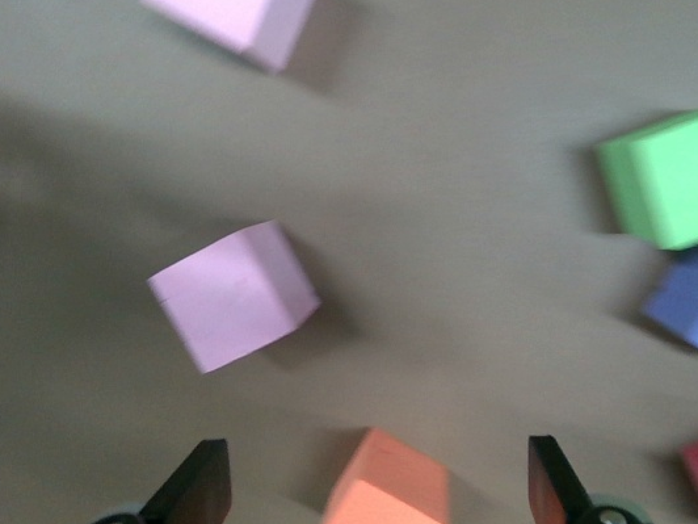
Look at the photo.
### Find how much the orange block at (x=381, y=502) is above or below the end effector axis, per the wrist camera. Measure in millimetres. Just the number. Positive means up.
-97

### Along the approach axis only, how far from the fingertips to the orange block at (x=381, y=502)? Measure in millimetres. Just the number.
119

